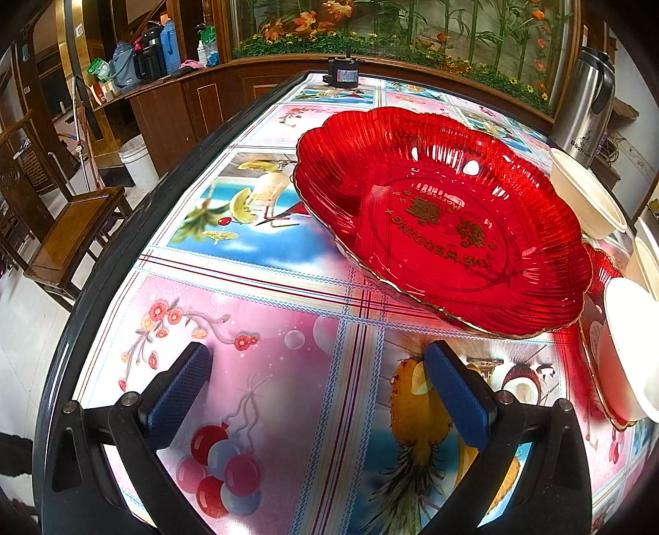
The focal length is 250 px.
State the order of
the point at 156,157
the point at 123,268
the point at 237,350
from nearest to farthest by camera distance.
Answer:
the point at 237,350 < the point at 123,268 < the point at 156,157

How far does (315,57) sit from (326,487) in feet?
4.283

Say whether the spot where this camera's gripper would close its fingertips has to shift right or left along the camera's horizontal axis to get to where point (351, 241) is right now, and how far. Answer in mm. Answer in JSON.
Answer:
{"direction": "right", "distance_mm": 21}

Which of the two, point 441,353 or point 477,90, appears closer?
point 441,353

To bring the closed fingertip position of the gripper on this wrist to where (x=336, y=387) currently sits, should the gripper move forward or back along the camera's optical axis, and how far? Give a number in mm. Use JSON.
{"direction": "back", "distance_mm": 27}

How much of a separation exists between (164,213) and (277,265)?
0.112 m

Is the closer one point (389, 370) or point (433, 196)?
point (389, 370)

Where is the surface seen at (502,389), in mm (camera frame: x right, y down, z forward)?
(97, 63, 95)

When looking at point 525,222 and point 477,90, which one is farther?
point 477,90

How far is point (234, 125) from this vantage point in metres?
0.267

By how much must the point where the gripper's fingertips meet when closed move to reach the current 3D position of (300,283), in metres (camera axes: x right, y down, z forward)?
(-0.008, -0.027, 0.005)

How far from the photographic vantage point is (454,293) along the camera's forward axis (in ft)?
0.431

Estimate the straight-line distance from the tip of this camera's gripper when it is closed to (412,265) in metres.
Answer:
0.069

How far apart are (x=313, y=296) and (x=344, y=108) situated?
0.949 ft

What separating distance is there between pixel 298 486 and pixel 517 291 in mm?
168

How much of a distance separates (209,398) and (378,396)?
0.077 m

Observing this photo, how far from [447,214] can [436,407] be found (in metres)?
0.134

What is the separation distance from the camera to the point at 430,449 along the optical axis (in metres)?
0.083

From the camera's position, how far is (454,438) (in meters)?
0.084

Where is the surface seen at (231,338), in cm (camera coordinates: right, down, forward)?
(-4.2, 3.4, 11.7)

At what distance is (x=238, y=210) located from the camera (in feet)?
0.561

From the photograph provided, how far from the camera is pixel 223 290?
0.133 meters

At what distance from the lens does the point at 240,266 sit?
14.3cm

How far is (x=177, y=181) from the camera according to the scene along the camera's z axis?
0.649 feet

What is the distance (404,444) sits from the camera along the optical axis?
86mm

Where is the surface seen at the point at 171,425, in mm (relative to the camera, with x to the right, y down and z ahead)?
(-51, 54, 65)

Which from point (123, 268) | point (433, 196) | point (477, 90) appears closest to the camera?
point (123, 268)
